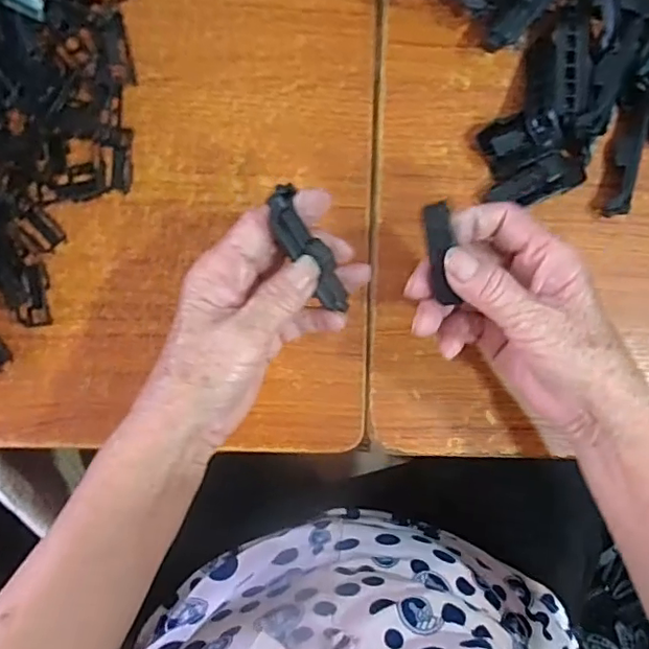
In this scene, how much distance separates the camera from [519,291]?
292 millimetres

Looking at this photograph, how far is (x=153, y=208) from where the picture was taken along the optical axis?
0.401 metres

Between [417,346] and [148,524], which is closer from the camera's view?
[148,524]

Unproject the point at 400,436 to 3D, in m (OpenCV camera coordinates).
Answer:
(0.050, 0.074, 0.386)

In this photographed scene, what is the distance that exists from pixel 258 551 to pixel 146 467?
187 mm

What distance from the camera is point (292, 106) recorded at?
1.340 ft

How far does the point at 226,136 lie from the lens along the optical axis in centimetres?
40.6

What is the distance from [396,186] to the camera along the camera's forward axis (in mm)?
403

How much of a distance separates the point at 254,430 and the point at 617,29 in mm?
333

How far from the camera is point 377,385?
390 millimetres

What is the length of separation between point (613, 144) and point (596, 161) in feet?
0.046

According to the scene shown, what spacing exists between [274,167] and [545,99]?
0.173 m

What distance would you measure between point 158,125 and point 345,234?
0.439ft

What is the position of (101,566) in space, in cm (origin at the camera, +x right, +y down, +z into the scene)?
(-11.5, 12.6, 30.1)

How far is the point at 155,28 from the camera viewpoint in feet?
1.351

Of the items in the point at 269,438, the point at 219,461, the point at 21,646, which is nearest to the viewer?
the point at 21,646

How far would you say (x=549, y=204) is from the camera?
16.20 inches

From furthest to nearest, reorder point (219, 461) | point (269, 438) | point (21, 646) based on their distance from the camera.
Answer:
point (219, 461) → point (269, 438) → point (21, 646)

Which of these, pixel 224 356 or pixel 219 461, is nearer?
pixel 224 356

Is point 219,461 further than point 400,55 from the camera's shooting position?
Yes

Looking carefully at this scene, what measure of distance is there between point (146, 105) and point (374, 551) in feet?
1.086

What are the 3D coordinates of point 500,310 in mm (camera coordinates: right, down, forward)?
(85, -5, 292)

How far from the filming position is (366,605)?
1.106 feet
